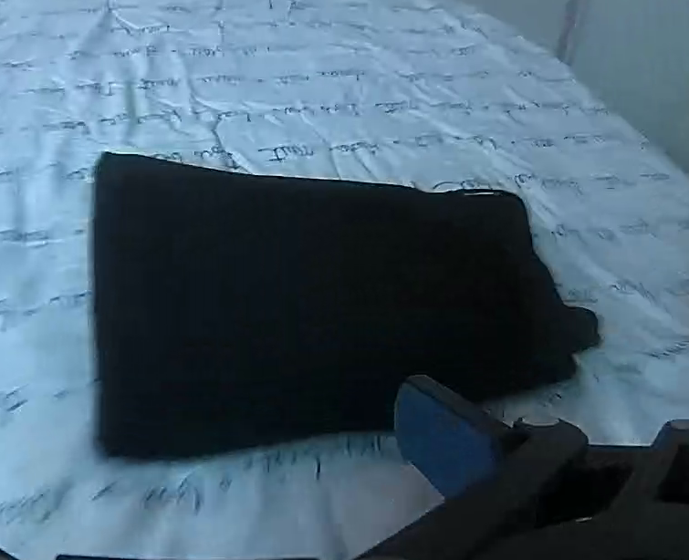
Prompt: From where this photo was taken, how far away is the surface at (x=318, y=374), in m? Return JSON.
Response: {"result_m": 0.332}

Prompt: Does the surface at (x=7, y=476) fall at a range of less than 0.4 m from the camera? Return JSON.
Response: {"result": true}

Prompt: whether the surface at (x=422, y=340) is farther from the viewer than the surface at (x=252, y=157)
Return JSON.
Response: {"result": false}

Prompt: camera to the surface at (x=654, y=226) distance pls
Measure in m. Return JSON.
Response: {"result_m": 0.526}

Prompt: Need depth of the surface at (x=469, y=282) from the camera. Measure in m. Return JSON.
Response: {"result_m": 0.393}

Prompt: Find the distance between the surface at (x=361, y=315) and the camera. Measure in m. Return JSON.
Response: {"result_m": 0.362}

